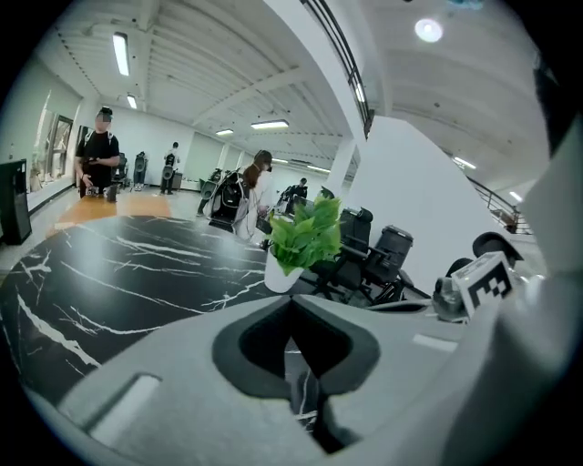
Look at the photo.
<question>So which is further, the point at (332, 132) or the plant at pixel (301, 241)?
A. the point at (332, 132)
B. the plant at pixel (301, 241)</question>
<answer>A. the point at (332, 132)</answer>
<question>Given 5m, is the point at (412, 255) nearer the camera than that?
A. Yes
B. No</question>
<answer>A. Yes</answer>
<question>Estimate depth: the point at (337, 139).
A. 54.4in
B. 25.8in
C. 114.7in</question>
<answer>C. 114.7in</answer>
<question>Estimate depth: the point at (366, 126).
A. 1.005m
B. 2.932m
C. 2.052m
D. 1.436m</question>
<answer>B. 2.932m</answer>
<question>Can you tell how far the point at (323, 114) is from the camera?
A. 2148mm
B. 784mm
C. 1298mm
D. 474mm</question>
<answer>A. 2148mm</answer>
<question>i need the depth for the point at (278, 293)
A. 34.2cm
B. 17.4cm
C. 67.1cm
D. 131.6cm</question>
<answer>A. 34.2cm</answer>
